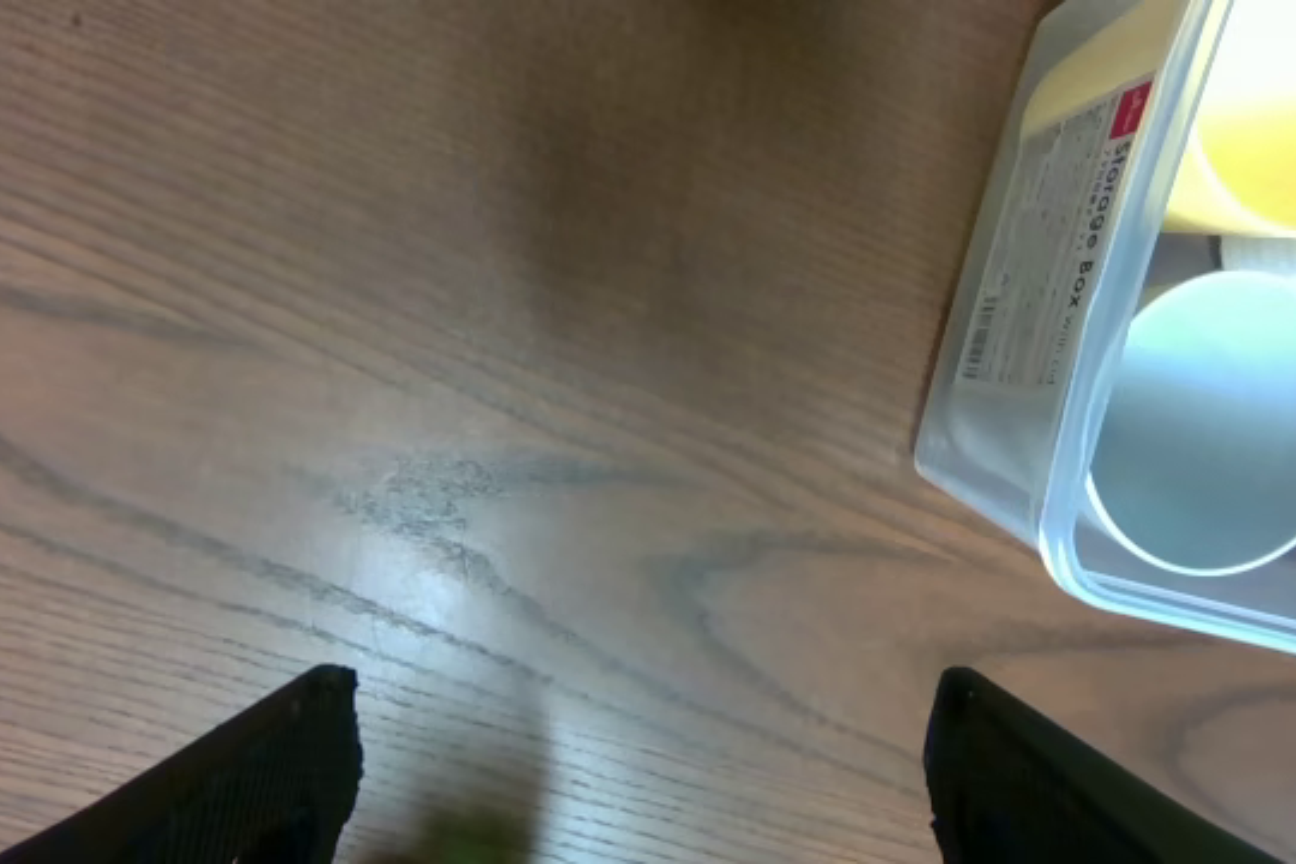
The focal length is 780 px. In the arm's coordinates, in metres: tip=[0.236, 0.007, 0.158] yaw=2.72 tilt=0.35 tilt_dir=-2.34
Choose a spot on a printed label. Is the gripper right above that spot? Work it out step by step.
Printed label: at (1071, 164)
Where the gripper would land: (566, 469)
Gap right in the picture ≈ 0.129 m
Gap up in the picture ≈ 0.091 m
Picture right, in the arm's axes = (cos(yaw), sin(yaw)) = (cos(2.72), sin(2.72)) = (-0.912, 0.409)
Picture up, in the arm's axes = (-sin(yaw), cos(yaw)) = (-0.409, -0.912)
Move = gap right * picture right + gap up * picture up = 0.129 * (-0.912, 0.409) + 0.091 * (-0.409, -0.912) = (-0.155, -0.030) m
New position = tip + move = (0.236, 0.007) + (-0.155, -0.030) = (0.081, -0.023) m
Distance to move = sqrt((-0.155)^2 + (-0.030)^2) = 0.158 m
Lined up (within 0.02 m)? 0.158 >= 0.02, so no
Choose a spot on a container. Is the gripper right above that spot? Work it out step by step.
Container: at (1071, 250)
Where the gripper would land: (566, 469)
Gap right in the picture ≈ 0.121 m
Gap up in the picture ≈ 0.067 m
Picture right, in the arm's axes = (cos(yaw), sin(yaw)) = (cos(2.72), sin(2.72)) = (-0.912, 0.409)
Picture up, in the arm's axes = (-sin(yaw), cos(yaw)) = (-0.409, -0.912)
Move = gap right * picture right + gap up * picture up = 0.121 * (-0.912, 0.409) + 0.067 * (-0.409, -0.912) = (-0.138, -0.012) m
New position = tip + move = (0.236, 0.007) + (-0.138, -0.012) = (0.098, -0.005) m
Distance to move = sqrt((-0.138)^2 + (-0.012)^2) = 0.139 m
Lined up (within 0.02 m)? 0.139 >= 0.02, so no
